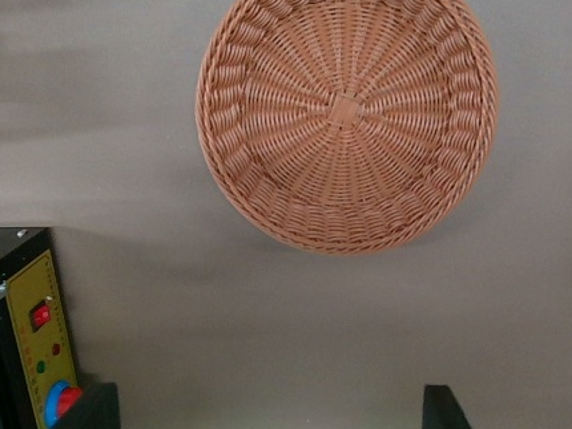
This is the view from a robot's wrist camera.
Question: does the spot at pixel (x=479, y=109) sit closer to the lens than the spot at pixel (x=373, y=270) does
Reply YES or NO.
Answer: YES

Question: What's the range from the camera to the spot at pixel (x=345, y=225)? No need to be exact. Tell me briefly.
Answer: It's 564 mm away.

Question: The spot at pixel (x=439, y=118) is less than 300 mm from camera, true? Reply YES or NO.
Answer: NO

Question: Tell me the distance between the camera and the spot at pixel (x=393, y=257). No need to be exact. Tell me briefly.
Answer: Depth: 605 mm.

Question: Please tell me the depth of the spot at pixel (x=99, y=120) as seen from the camera. No need to be exact. Tell me briefly.
Answer: About 578 mm.

Question: Quick one: depth of the spot at pixel (x=547, y=92)? No need to be exact. Tell me briefly.
Answer: The spot at pixel (x=547, y=92) sits about 537 mm away.

